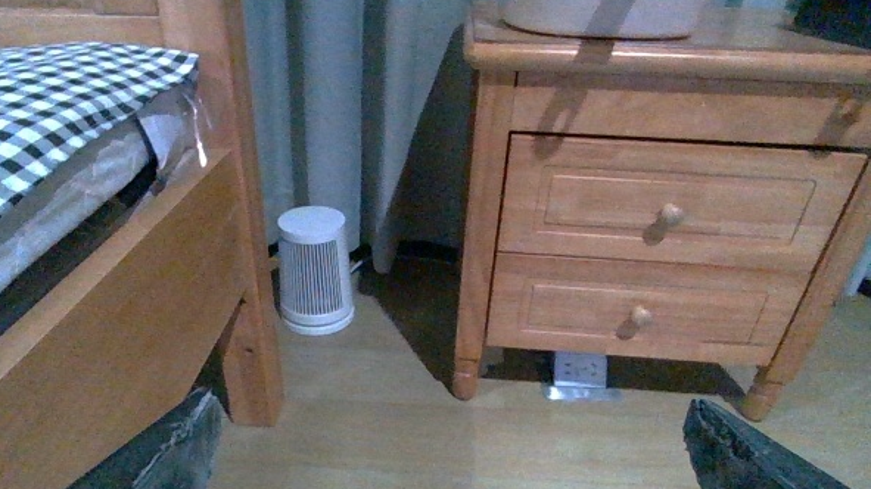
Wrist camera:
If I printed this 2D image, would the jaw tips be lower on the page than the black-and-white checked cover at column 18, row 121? yes
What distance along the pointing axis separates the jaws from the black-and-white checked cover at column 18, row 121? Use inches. 10.7
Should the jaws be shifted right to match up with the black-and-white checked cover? no
